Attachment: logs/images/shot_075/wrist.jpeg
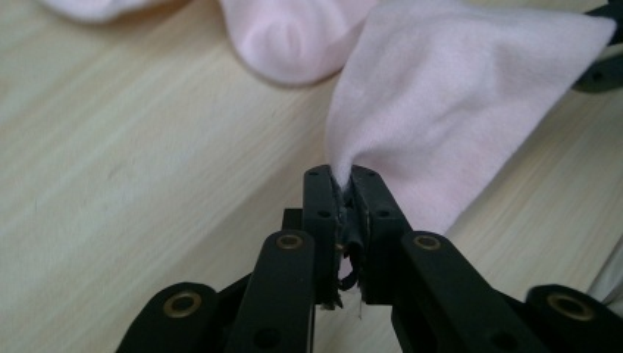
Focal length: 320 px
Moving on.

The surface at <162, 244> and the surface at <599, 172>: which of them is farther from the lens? the surface at <599, 172>
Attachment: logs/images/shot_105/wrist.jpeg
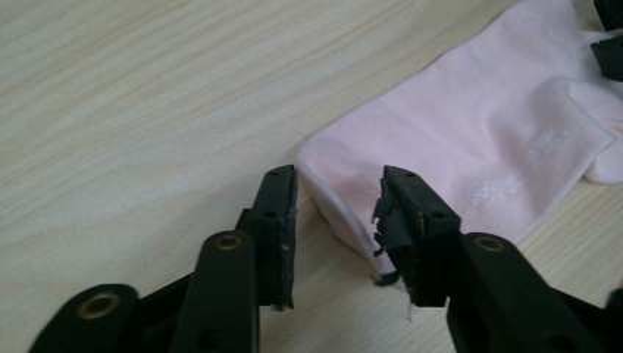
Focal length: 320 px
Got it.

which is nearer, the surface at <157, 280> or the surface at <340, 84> the surface at <157, 280>
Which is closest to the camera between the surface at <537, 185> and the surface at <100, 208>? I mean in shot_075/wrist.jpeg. the surface at <100, 208>
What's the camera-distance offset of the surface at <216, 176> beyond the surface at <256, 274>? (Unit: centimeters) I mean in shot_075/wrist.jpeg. about 7.3 cm
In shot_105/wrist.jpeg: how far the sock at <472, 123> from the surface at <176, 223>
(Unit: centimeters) about 13.1 cm
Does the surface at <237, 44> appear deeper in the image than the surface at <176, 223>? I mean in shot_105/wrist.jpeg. yes
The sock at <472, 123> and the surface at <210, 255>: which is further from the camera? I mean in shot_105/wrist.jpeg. the sock at <472, 123>
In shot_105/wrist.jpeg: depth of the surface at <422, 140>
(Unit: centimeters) about 13.7 cm
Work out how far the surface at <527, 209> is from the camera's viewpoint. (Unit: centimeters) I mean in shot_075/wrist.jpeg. about 14.8 cm
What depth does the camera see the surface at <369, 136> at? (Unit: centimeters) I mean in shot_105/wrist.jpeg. about 12.3 cm
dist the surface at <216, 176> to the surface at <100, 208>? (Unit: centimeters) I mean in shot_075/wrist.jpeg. about 4.7 cm
